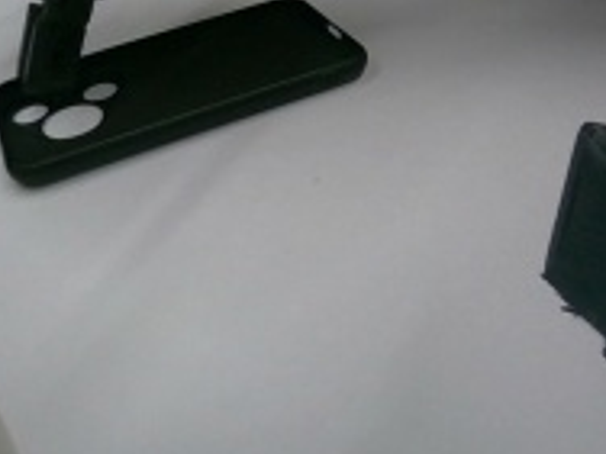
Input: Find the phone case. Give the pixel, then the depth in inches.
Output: <217, 72>, 13 in
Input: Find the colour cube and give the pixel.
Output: This photo doesn't show any colour cube.
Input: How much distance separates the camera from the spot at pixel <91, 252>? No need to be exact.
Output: The spot at pixel <91, 252> sits about 10 in away.
